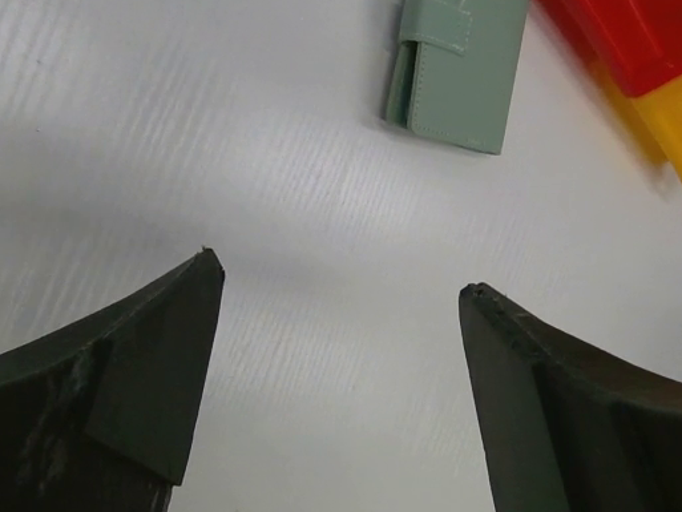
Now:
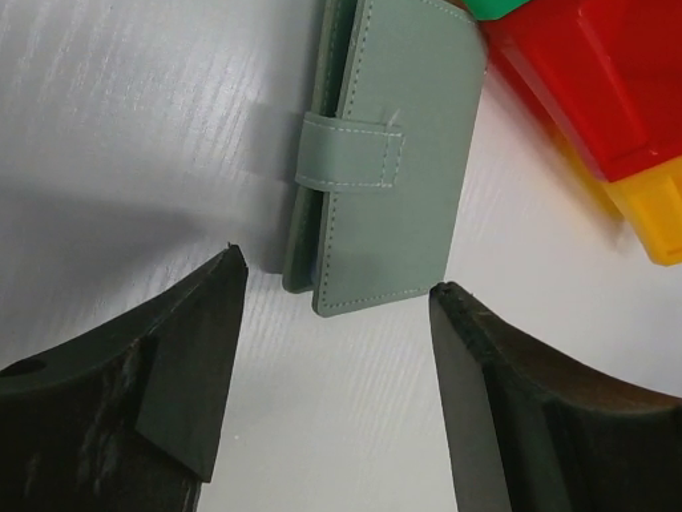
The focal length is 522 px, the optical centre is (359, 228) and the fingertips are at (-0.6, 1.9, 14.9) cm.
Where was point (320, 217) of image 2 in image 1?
[414, 62]
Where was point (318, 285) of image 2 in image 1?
[412, 107]
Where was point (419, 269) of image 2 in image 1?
[482, 128]
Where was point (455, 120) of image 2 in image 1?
[508, 21]
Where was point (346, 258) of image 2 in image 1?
[431, 95]
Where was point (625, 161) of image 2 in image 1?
[647, 74]
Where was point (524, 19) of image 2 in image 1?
out of view
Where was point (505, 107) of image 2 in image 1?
[551, 39]
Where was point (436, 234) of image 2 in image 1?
[495, 106]
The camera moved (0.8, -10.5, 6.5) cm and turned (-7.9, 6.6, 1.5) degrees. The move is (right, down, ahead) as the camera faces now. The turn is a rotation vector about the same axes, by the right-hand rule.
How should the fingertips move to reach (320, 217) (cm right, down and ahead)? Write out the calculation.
Match in image 1: (414, 62)
Lens distortion: small
With the camera's turn undone = (414, 62) rotated by (7.9, -6.6, -1.5) degrees = (349, -21)
Disparity in y = -21 - 217 = -238 px
Pixels from centre = -21 - 228 = -249 px
Depth = (focal length * move down - pixels from centre * move ahead) / disparity = (522 * (-10.5) - (-249) * 6.5) / (-238) = (-5481 - (-1618.5)) / (-238) = -3862.5 / (-238) = 16.2 cm
Right of the camera = (x - centre x) * depth / focal length = (320 - 359) * 16.2 / 522 = -1.2 cm
Down from the camera = (y - centre y) * depth / focal length = (217 - 228) * 16.2 / 522 = -0.3 cm
From the fingertips = (right, down, depth) - fingertips = (-1.2, -0.3, 16.2) - (-0.6, 1.9, 14.9) = (-0.6, -2.2, 1.3) cm
Would the fingertips close on that exact spot? no
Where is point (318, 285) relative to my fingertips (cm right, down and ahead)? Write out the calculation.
Match in image 1: (412, 107)
Lens distortion: small
With the camera's turn undone = (412, 107) rotated by (7.9, -6.6, -1.5) degrees = (348, 28)
Disparity in y = 28 - 285 = -257 px
Pixels from centre = 28 - 228 = -200 px
Depth = (focal length * move down - pixels from centre * move ahead) / disparity = (522 * (-10.5) - (-200) * 6.5) / (-257) = (-5481 - (-1300)) / (-257) = -4181 / (-257) = 16.3 cm
Right of the camera = (x - centre x) * depth / focal length = (318 - 359) * 16.3 / 522 = -1.3 cm
Down from the camera = (y - centre y) * depth / focal length = (285 - 228) * 16.3 / 522 = 1.8 cm
From the fingertips = (right, down, depth) - fingertips = (-1.3, 1.8, 16.3) - (-0.6, 1.9, 14.9) = (-0.7, -0.1, 1.4) cm
Would the fingertips close on that exact spot? maybe
